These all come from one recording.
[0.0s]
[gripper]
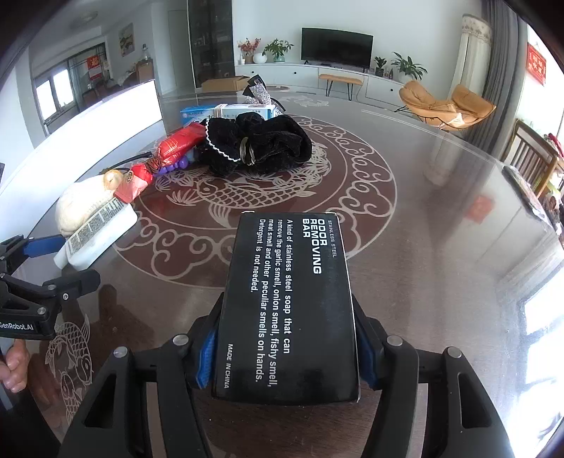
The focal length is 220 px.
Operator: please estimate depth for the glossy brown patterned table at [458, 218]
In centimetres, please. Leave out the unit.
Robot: 17.6
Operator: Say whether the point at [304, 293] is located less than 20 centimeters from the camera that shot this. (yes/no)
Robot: Yes
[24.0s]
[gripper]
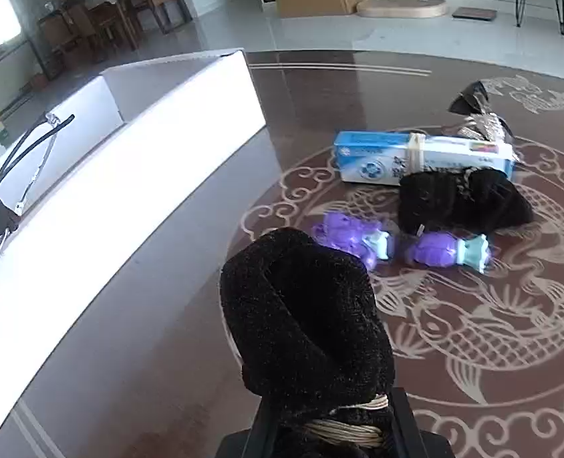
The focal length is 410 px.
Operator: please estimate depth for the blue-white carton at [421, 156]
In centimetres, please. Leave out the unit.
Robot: 30.6
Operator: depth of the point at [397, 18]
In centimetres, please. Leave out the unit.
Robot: 235.4
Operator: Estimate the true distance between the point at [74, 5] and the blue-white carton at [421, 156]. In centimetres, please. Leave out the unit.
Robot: 501.8
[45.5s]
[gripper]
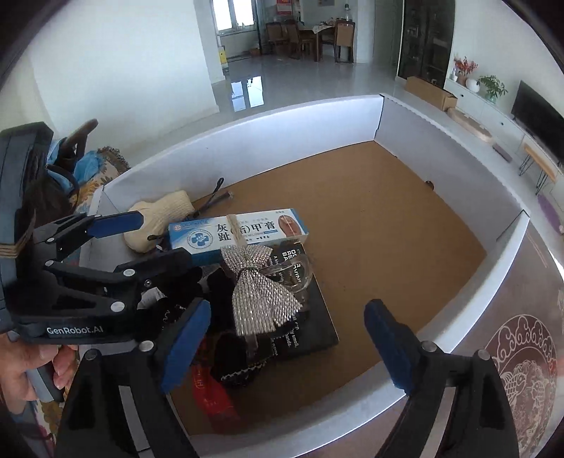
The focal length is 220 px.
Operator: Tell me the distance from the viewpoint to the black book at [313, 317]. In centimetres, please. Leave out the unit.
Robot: 17.4
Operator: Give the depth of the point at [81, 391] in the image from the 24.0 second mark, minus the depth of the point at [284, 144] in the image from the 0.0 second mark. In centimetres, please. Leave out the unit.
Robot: 10.3
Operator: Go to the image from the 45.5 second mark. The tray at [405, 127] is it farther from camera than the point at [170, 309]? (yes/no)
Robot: Yes
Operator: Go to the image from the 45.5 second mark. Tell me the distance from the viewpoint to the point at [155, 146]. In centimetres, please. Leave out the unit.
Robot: 148.2
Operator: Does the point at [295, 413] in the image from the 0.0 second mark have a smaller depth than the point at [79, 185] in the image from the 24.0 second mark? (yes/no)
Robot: Yes
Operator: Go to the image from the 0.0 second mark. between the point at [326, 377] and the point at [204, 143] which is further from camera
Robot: point at [204, 143]
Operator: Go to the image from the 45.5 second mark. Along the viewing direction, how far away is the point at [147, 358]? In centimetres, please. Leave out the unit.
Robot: 5.8
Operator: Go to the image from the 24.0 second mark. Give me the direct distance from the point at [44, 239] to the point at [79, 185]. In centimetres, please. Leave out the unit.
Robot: 5.4
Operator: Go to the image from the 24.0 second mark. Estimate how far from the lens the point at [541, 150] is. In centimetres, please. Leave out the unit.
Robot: 33.1
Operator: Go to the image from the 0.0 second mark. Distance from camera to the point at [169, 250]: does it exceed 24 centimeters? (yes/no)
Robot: No
